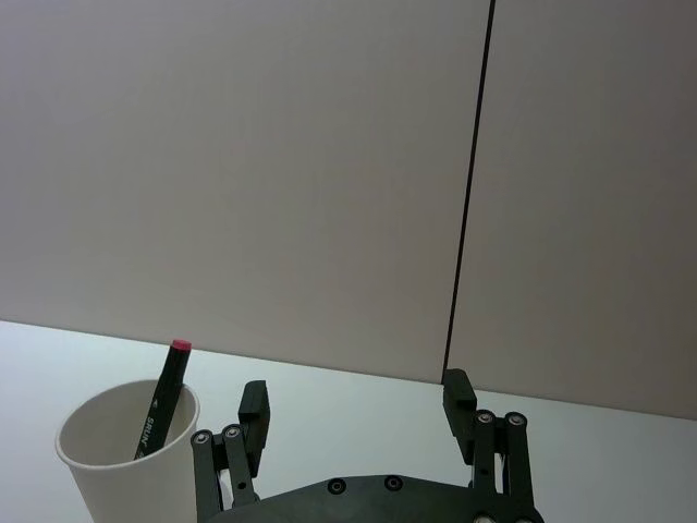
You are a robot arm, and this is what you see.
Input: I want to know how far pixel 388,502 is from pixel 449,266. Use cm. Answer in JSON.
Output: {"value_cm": 46.5}
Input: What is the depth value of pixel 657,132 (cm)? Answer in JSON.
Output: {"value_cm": 45.4}
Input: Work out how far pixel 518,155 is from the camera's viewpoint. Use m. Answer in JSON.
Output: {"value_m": 0.485}
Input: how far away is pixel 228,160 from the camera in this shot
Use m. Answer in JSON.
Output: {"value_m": 0.542}
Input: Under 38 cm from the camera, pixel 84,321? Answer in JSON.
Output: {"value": false}
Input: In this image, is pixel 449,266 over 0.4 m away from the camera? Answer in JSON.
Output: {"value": true}
